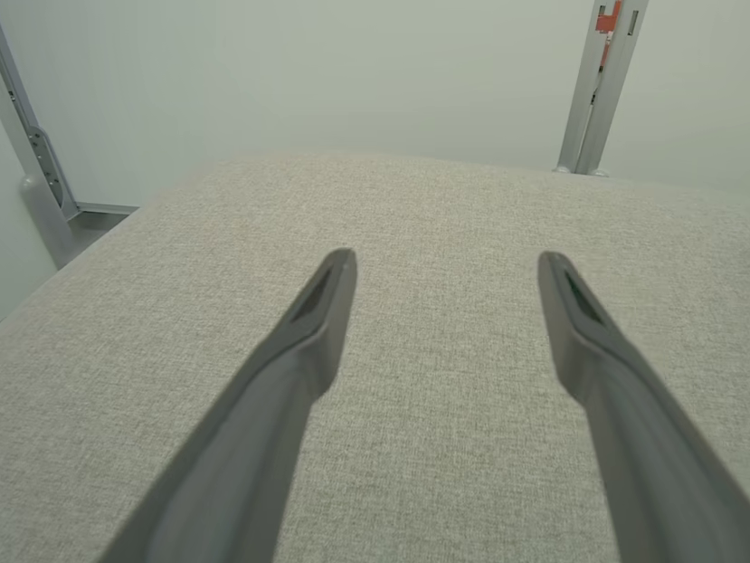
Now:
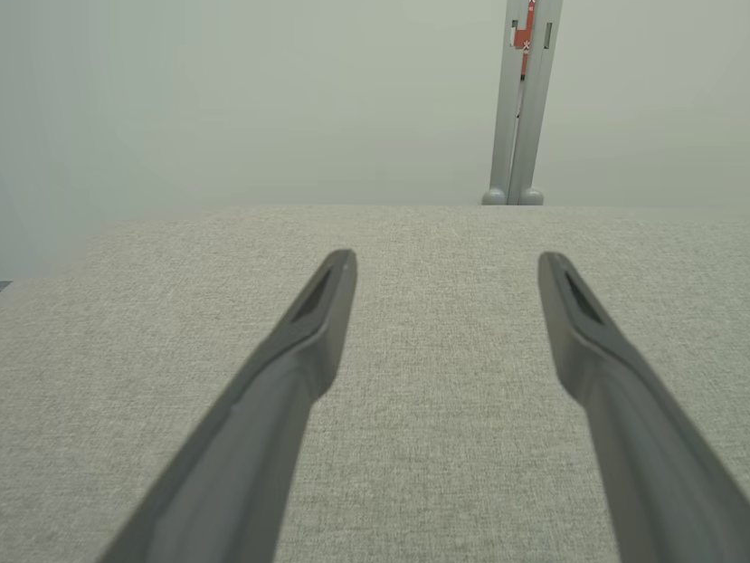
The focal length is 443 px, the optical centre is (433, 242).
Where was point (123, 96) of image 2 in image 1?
[240, 50]
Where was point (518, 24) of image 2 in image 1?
[605, 11]
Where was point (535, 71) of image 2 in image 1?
[615, 57]
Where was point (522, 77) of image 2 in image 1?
[602, 61]
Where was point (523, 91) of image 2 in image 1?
[601, 75]
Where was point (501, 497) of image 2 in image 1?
hidden
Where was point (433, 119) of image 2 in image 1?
[513, 95]
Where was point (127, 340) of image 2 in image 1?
[275, 234]
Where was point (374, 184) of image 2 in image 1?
[449, 150]
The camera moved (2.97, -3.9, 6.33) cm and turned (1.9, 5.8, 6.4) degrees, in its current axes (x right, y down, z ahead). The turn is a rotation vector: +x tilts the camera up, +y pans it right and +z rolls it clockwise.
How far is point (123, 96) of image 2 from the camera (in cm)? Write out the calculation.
Same point in image 1: (240, 50)
Lens distortion: too large to triangulate
Depth ~ 62.8 cm
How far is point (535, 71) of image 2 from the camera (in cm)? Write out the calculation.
Same point in image 1: (615, 57)
Lens distortion: small
With the camera's turn undone = (615, 57) rotated by (-1.9, -5.8, -6.4) degrees = (543, 64)
Disparity in x = 543 - 535 = 8 px, too small to triangulate
Depth ~ 65.9 cm
